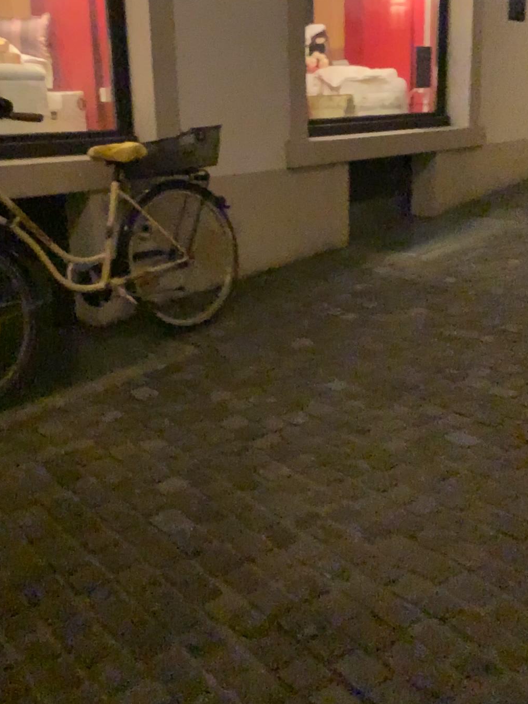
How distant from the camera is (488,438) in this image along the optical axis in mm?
2842

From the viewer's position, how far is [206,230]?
4427 millimetres

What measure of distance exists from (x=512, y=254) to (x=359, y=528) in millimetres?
3011

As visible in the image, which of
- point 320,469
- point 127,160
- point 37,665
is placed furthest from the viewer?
point 127,160

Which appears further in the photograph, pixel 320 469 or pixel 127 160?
pixel 127 160

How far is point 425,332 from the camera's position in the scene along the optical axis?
3786 mm

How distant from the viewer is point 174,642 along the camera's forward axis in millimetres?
1997

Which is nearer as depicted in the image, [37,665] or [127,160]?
[37,665]

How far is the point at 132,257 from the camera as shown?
400 centimetres

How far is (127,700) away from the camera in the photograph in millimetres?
1831

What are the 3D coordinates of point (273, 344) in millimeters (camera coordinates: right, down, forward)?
(40, -35, 3738)

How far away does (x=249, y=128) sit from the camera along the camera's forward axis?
4.63 m

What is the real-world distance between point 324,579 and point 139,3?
298 centimetres

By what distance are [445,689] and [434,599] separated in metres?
0.30

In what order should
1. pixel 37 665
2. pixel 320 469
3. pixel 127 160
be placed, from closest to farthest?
1. pixel 37 665
2. pixel 320 469
3. pixel 127 160

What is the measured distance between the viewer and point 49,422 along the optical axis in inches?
122

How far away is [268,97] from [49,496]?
290 cm

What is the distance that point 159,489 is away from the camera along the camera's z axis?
2.63 metres

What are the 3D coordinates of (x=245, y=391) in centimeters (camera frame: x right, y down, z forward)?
(-7, 15, 328)

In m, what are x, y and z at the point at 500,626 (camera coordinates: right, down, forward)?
(0.55, 0.64, 1.99)

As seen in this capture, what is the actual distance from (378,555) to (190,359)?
5.14ft

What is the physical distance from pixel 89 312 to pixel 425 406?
1737 mm
